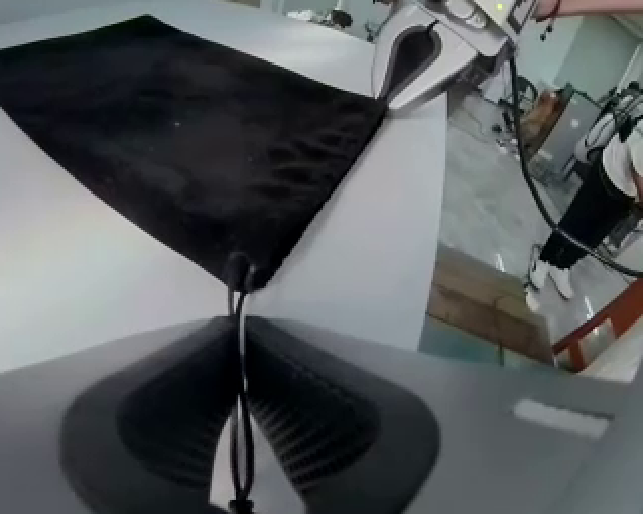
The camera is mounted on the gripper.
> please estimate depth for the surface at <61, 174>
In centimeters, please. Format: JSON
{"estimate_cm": 12.6}
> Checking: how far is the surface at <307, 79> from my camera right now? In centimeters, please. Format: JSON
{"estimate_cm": 28.0}
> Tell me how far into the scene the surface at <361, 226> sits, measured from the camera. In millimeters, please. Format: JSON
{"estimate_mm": 190}
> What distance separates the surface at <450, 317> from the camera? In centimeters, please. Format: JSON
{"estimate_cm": 135.3}
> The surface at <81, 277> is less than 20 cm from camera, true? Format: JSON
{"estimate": true}
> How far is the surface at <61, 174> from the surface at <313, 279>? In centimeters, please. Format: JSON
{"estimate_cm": 15.3}
